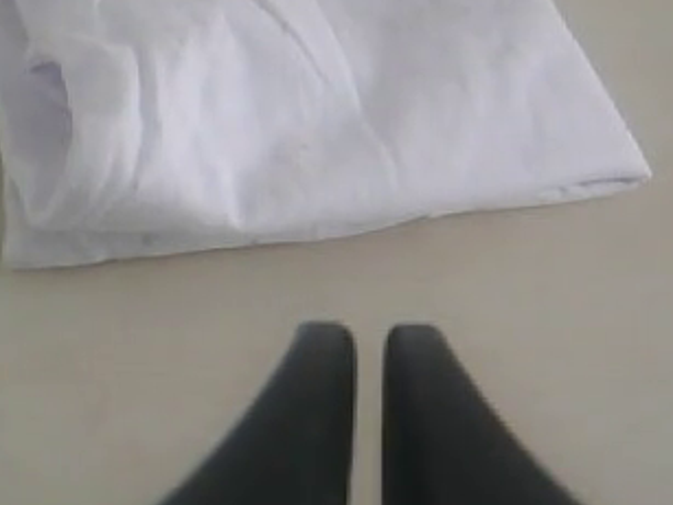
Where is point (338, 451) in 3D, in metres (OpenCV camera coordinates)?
(0.000, 0.015, 0.084)

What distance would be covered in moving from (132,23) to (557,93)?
0.156 metres

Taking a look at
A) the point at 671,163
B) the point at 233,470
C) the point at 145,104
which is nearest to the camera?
the point at 233,470

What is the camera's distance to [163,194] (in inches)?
11.81

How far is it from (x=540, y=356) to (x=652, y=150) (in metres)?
0.116

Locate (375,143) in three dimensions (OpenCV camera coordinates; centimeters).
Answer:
(1.3, -3.5, 34.7)

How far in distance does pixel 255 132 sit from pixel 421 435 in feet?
0.823

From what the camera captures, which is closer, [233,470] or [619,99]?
[233,470]

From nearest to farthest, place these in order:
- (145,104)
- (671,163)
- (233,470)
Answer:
(233,470)
(145,104)
(671,163)

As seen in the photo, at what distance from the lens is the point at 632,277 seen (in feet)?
1.262

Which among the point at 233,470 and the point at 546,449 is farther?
the point at 546,449

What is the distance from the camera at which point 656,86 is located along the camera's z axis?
1.462 feet

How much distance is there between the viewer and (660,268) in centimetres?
39.0

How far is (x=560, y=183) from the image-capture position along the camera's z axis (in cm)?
37.8

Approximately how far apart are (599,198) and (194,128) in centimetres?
16.7

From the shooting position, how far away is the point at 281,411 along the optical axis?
9.2 cm

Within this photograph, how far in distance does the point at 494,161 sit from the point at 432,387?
0.904 ft

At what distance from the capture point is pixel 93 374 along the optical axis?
318 millimetres

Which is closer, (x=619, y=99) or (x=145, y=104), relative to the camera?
(x=145, y=104)

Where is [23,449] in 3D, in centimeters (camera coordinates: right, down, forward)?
(-8.4, 5.2, 30.3)

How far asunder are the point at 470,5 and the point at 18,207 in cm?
18.0

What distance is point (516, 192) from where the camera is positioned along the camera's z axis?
37.0cm

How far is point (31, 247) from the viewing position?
329mm
